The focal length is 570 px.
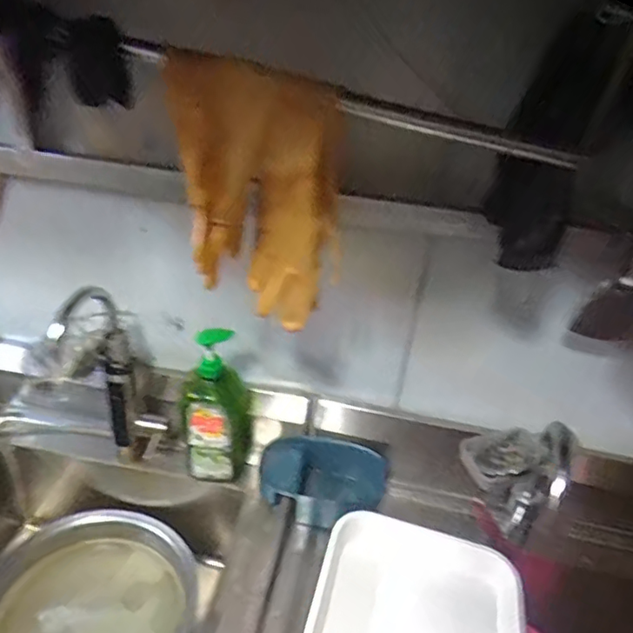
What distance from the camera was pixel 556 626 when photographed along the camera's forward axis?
105.2 centimetres

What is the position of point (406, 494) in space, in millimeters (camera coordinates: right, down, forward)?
(157, 309, 999)

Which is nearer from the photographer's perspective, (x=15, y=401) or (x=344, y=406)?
(x=344, y=406)

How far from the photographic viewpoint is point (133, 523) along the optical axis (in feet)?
3.42

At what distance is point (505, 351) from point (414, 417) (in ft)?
0.63

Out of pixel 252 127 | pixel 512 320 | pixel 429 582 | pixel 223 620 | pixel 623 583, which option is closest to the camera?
pixel 252 127

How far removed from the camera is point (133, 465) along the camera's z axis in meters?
1.01

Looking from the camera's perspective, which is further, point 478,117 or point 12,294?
point 12,294

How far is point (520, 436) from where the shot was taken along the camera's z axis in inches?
33.74

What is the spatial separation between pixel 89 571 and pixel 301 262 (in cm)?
73.0

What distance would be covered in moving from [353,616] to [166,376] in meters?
0.56

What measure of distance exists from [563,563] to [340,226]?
0.71 m

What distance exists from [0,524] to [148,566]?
33.7cm

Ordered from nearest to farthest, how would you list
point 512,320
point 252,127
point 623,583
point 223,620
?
point 252,127 < point 223,620 < point 512,320 < point 623,583

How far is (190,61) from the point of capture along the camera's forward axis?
585mm

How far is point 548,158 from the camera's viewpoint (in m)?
0.56

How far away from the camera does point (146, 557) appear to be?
1.03 meters

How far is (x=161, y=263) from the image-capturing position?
0.92 m

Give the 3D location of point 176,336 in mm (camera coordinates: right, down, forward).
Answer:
(-244, 36, 1000)

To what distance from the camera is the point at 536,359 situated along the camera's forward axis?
38.06 inches

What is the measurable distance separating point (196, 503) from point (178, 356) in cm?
29.1

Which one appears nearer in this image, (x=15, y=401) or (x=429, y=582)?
(x=429, y=582)

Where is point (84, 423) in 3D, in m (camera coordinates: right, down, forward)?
(-0.425, 0.197, 1.054)
